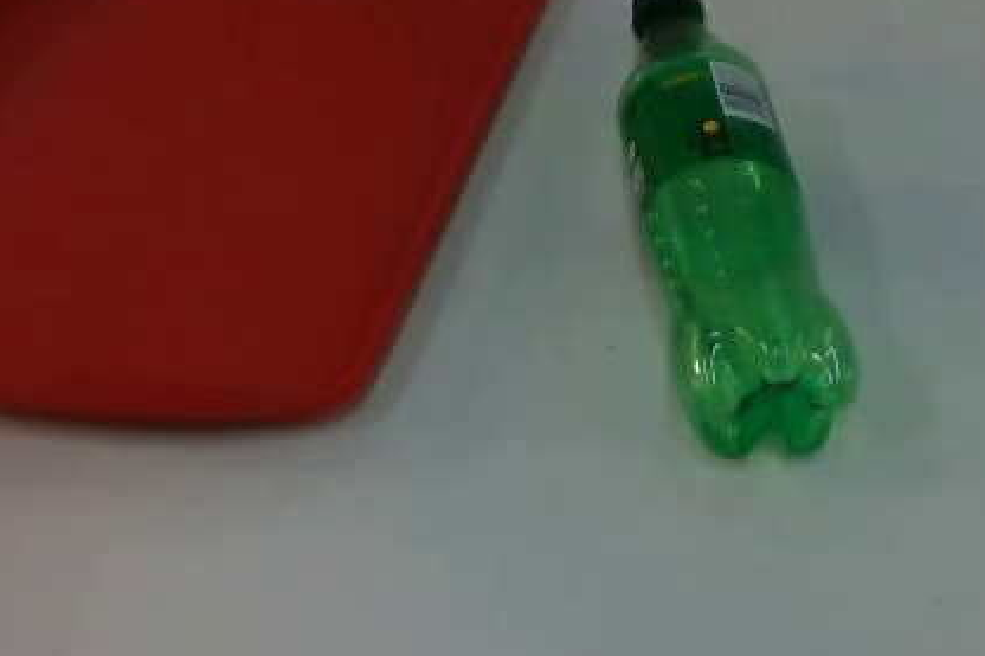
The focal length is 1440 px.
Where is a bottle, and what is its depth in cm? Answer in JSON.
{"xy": [763, 354], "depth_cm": 46.5}
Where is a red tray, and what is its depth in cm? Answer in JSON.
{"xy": [178, 148], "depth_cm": 60.6}
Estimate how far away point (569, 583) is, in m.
0.464
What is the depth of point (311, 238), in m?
0.568
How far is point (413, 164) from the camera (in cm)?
59.5
